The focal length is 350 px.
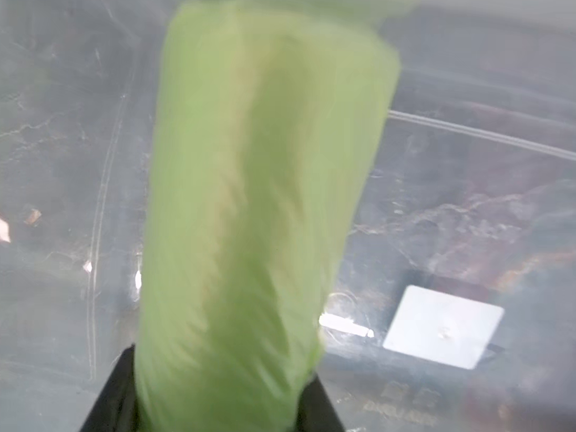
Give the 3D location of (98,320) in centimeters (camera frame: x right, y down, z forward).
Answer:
(-8.7, 4.6, 15.4)

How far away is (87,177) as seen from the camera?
0.421 ft

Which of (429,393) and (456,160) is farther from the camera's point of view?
(429,393)

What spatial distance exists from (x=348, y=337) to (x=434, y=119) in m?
0.093

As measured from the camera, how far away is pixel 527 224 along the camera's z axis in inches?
6.35

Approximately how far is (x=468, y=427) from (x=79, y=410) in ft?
0.616

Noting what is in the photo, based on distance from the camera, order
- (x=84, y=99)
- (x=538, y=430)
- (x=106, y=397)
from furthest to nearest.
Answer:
1. (x=538, y=430)
2. (x=84, y=99)
3. (x=106, y=397)

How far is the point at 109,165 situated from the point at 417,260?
13.0 centimetres

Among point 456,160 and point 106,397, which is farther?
point 456,160

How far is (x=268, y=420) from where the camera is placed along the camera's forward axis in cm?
7.3

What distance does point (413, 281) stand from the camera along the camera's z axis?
0.543ft

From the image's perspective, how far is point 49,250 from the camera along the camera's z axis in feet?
0.452

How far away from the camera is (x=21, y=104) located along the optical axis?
0.113 m

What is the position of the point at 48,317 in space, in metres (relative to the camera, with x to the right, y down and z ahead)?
(-0.111, 0.045, 0.150)

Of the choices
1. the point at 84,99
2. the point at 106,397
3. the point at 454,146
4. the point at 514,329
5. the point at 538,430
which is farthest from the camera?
the point at 538,430

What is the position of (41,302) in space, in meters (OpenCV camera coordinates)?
(-0.113, 0.038, 0.147)

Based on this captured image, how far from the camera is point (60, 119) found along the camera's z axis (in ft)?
0.387

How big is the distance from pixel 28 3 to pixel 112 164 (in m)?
0.062

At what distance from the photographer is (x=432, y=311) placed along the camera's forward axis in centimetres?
17.1

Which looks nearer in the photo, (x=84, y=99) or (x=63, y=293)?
(x=84, y=99)

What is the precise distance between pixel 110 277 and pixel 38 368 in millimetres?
65

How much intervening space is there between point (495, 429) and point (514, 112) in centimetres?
14.0

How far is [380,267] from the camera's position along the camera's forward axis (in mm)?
161
